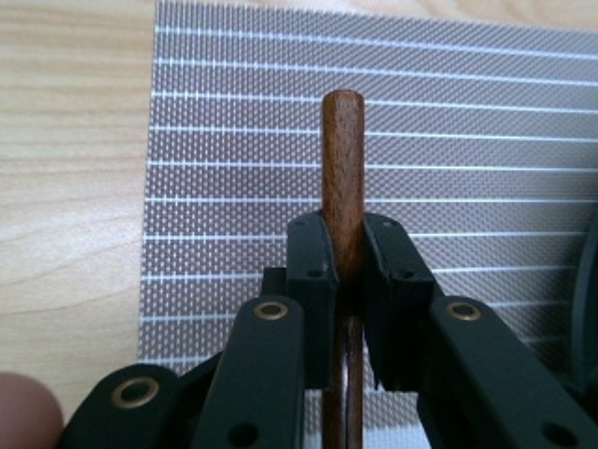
How far is it from the striped mat seen at (490, 141) over to the wooden handle seen at (342, 159)? (Unit: centimetres) 9.2 cm
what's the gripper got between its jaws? a brown wooden stick
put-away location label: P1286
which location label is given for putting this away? the put-away location label is P1286.
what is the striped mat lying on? a light wooden surface
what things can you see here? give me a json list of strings ["brown wooden stick", "grey mat with white stripes", "light wooden surface", "black gripper"]
